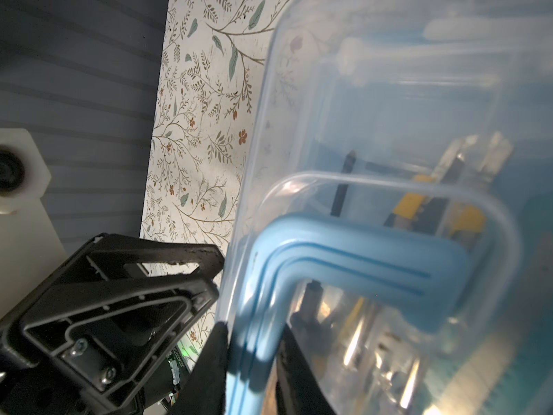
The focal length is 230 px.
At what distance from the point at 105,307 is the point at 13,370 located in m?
0.046

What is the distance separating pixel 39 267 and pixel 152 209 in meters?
0.387

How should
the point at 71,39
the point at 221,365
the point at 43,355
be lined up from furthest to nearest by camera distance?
the point at 71,39 → the point at 43,355 → the point at 221,365

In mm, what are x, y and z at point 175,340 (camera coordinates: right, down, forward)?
(-52, 64, 117)

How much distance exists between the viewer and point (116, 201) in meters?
0.510

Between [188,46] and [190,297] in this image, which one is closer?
[190,297]

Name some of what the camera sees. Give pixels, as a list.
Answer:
- blue C-shaped handle (345, 258)

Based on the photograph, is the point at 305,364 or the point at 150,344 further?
the point at 150,344

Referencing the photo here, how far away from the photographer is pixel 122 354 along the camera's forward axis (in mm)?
115

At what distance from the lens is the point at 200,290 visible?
11.1 centimetres

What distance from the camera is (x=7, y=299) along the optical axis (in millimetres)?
101

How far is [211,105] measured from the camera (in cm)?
32.1

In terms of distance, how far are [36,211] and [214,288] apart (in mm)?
109

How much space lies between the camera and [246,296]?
3.17 inches

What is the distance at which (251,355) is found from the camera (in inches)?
3.20

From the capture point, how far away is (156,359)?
116 millimetres

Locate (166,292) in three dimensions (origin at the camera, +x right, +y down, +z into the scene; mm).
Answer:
(-54, 39, 109)

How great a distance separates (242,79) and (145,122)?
1.096 feet
